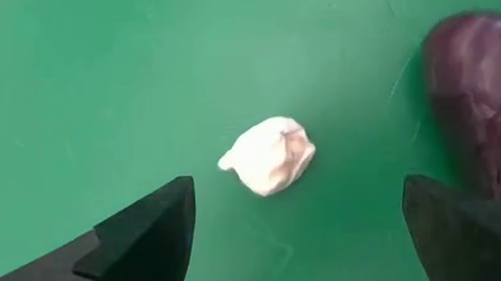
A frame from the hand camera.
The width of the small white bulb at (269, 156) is 3 cm.
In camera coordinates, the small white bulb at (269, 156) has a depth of 16 cm.
